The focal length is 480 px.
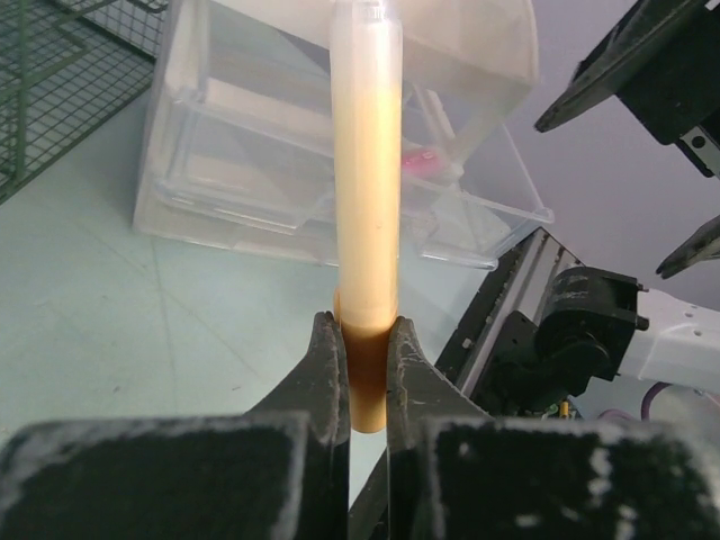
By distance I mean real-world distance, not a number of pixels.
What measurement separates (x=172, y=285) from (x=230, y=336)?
5.9 centimetres

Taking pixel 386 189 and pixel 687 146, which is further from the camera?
pixel 687 146

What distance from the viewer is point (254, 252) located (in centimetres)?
42.6

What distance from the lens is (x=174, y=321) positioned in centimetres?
35.6

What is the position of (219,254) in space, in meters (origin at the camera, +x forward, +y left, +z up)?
(0.410, 0.117, 0.013)

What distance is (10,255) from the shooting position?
330 millimetres

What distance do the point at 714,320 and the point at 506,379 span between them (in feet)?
0.571

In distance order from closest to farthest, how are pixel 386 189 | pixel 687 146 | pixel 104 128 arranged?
pixel 386 189 → pixel 687 146 → pixel 104 128

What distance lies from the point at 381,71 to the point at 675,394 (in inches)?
26.77

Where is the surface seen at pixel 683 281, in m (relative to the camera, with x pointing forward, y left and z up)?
(0.646, -0.449, -0.016)

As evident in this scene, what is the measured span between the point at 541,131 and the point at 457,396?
0.151m

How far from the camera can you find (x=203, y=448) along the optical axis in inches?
1.30

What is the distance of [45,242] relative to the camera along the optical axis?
0.347 meters

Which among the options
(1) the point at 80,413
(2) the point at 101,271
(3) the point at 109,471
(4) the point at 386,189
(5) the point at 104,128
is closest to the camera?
(3) the point at 109,471

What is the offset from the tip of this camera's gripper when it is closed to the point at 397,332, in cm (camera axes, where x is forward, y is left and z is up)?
(-2.5, -0.5, 0.2)

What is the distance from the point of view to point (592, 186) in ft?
2.117

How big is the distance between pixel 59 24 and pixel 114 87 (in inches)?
2.95

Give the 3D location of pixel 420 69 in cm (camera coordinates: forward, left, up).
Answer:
(30.8, -3.9, 12.9)

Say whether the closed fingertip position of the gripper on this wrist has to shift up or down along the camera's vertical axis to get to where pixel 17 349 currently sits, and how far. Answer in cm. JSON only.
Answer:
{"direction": "down", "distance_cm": 2.9}

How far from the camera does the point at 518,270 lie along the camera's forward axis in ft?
2.007

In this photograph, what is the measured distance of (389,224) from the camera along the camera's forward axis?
0.388 ft

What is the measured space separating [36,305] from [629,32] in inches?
14.22

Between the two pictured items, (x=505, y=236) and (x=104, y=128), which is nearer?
(x=505, y=236)

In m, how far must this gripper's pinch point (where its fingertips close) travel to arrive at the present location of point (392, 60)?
0.078

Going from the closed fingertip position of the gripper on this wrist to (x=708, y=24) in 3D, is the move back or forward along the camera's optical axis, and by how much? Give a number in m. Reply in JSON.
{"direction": "forward", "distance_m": 0.052}

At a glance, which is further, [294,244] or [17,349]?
[294,244]

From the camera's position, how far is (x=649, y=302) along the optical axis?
37.3cm
